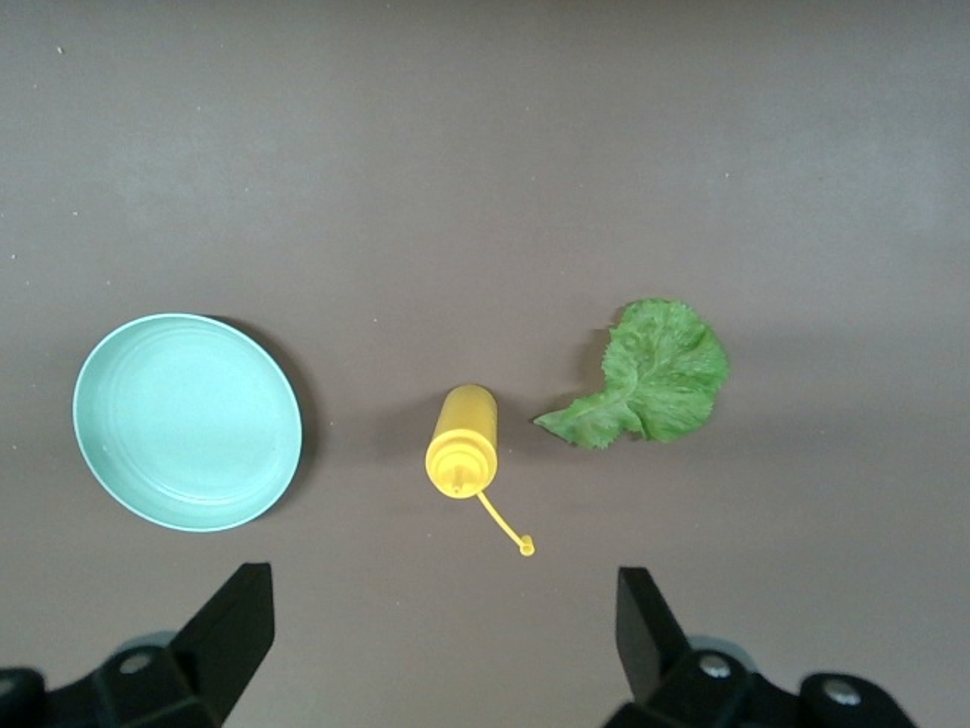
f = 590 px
### If a tool sits on the right side of the green lettuce leaf in the camera's view and pushes it sideways, will the green lettuce leaf move away from the gripper?
no

### Does a push to the left in the image carry the green lettuce leaf away from or toward the yellow squeeze bottle at (463, 458)?
toward

